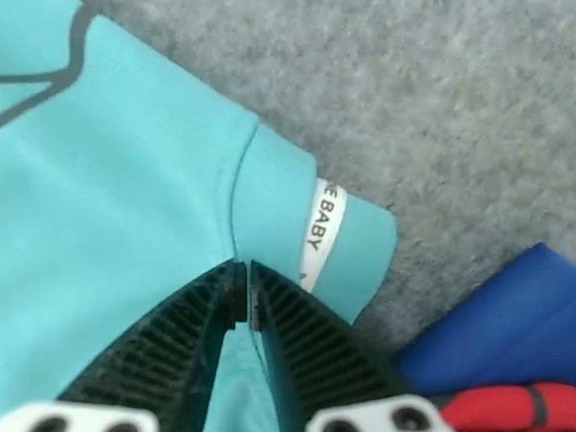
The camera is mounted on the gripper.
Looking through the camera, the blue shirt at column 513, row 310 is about 13.3 cm away.
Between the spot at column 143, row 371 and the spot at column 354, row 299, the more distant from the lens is the spot at column 354, row 299.
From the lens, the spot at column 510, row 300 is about 13.5 cm away.
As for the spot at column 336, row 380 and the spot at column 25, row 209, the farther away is the spot at column 25, row 209.
